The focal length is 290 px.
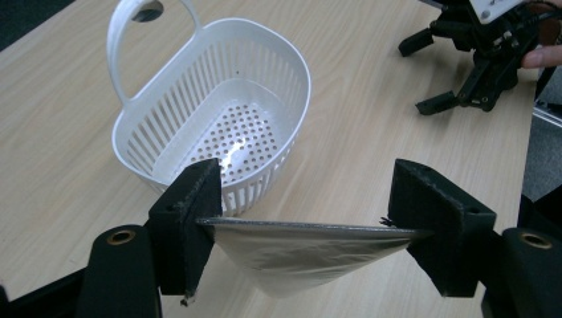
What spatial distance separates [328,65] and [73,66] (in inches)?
12.11

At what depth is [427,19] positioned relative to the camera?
43.1cm

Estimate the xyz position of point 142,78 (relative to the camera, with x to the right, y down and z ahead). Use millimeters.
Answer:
(-163, -95, 337)

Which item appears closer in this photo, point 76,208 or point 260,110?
point 76,208

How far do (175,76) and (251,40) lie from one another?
0.08m

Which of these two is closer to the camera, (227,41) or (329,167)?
(227,41)

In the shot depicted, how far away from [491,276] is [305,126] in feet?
0.89

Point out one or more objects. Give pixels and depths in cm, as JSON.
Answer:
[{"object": "worktop", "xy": [370, 133], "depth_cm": 33.2}, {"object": "pouch", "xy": [298, 259], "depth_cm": 7.8}, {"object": "basket", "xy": [279, 65], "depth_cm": 26.8}]

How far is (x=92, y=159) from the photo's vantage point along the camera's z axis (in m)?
0.29

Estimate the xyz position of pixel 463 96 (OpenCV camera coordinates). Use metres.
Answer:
(0.195, -0.068, 0.307)

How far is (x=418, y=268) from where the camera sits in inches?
10.63

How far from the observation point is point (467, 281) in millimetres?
70

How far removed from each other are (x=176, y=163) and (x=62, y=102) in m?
0.15

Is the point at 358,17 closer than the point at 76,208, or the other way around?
the point at 76,208

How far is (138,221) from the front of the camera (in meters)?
0.27

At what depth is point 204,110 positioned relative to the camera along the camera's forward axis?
0.30m

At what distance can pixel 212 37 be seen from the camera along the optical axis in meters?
0.25

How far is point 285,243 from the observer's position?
0.07m
